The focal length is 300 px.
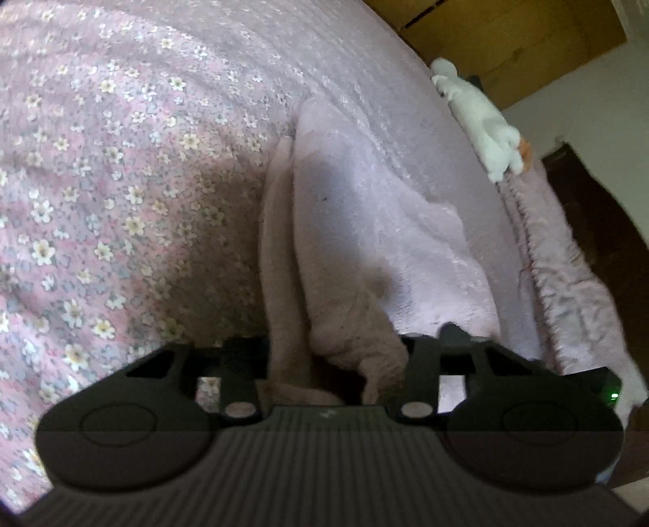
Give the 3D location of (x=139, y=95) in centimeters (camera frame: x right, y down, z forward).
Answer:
(-11.7, -9.6, 14.1)

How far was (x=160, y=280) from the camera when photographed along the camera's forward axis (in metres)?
0.124

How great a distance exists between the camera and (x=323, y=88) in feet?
0.990

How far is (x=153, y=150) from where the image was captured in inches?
5.58

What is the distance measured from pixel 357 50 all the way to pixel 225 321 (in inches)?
20.63

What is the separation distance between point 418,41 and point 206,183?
2679 millimetres

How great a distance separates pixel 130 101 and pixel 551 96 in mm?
3158

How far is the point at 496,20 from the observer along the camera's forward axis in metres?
1.691

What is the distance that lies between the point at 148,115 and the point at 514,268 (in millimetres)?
797

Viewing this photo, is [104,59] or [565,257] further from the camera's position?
[565,257]

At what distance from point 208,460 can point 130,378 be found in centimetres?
3.6

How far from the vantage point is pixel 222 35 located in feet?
0.698

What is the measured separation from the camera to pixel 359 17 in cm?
65.5

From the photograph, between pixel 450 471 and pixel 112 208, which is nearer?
pixel 450 471

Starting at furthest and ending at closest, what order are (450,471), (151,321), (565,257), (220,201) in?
(565,257)
(220,201)
(151,321)
(450,471)

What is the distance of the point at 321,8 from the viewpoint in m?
0.453

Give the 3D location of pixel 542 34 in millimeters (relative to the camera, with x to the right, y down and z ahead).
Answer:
(1920, -1951, 1644)

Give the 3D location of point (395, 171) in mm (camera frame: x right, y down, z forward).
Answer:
(80, -95, 346)

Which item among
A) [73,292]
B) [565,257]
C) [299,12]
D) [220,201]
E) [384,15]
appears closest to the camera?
[73,292]

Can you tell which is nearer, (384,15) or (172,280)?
(172,280)

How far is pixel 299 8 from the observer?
37.2 centimetres

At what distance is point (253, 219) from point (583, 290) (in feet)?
4.155

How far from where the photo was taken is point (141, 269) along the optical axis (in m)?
0.119
